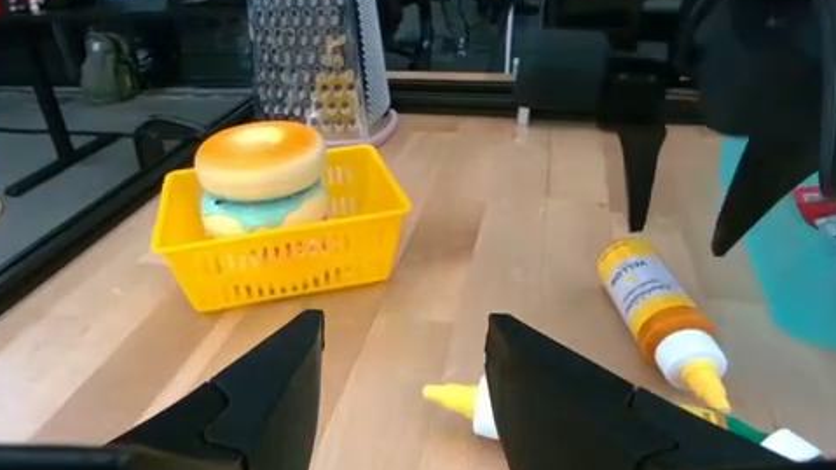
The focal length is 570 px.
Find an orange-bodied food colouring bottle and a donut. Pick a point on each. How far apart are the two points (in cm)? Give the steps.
Orange-bodied food colouring bottle: at (667, 322), depth ~ 27.4 cm
Donut: at (260, 159), depth ~ 33.4 cm
Difference in the image plane ~ 22.5 cm
Depth difference = 33.4 - 27.4 = 6.0 cm
Distance = sqrt(difference in the image plane**2 + depth difference**2) = sqrt(22.5**2 + 6.0**2) = 23.3 cm
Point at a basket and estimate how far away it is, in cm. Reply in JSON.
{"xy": [330, 255], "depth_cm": 34.3}
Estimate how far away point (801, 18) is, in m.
0.192
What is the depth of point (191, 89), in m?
3.628
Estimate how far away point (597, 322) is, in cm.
32.3
